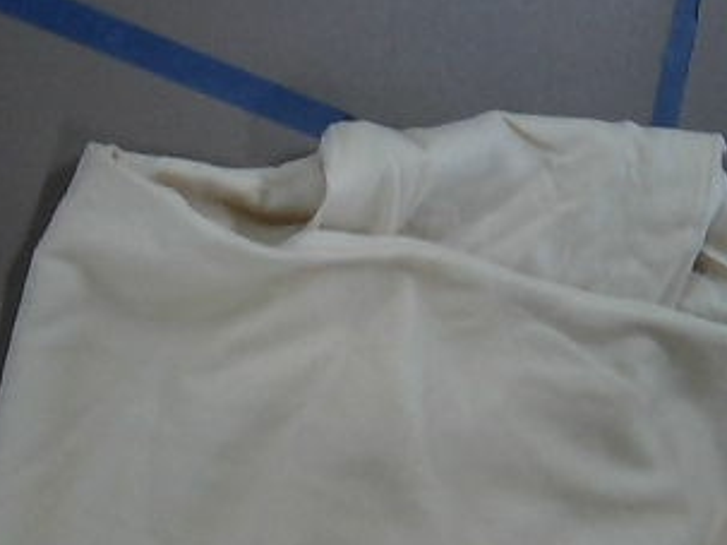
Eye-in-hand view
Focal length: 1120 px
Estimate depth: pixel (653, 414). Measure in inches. 13.1 inches.
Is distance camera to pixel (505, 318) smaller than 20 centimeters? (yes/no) No.
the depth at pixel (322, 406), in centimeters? 29.2 centimeters.
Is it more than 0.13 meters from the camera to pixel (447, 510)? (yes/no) Yes.
